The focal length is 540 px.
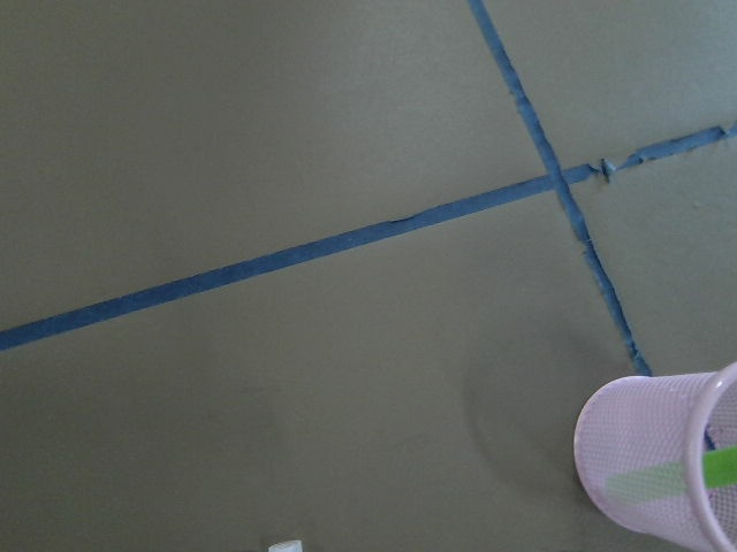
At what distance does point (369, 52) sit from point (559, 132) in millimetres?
129

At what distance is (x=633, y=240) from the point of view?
1.056ft

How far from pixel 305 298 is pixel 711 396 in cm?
19.1

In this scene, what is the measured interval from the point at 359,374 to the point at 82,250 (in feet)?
0.54

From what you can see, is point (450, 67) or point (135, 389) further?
point (450, 67)

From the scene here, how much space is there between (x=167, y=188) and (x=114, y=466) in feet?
0.49

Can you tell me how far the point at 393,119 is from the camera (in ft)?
1.07

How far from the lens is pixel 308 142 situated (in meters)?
0.32

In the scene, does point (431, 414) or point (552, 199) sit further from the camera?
point (552, 199)

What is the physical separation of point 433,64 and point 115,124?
19.4 cm

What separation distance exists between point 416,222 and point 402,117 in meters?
0.07

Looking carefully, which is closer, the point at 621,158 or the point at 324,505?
the point at 324,505

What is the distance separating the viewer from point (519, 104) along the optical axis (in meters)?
0.34

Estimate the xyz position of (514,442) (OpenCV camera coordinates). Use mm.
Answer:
(77, 87, 286)

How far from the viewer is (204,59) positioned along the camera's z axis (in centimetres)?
32.2

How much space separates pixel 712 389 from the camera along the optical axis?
7.85 inches

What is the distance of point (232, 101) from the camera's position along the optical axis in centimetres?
31.7

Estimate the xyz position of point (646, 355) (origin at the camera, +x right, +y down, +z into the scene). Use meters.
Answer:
(0.158, 0.044, 0.305)

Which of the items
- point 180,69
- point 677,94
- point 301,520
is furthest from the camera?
point 677,94

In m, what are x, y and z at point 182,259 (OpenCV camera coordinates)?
(-0.102, -0.011, 0.293)

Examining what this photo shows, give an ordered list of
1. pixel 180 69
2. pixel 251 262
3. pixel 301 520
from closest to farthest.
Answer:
pixel 301 520 < pixel 251 262 < pixel 180 69

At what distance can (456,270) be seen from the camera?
0.31 meters

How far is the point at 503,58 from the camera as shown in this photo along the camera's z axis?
34.3 centimetres
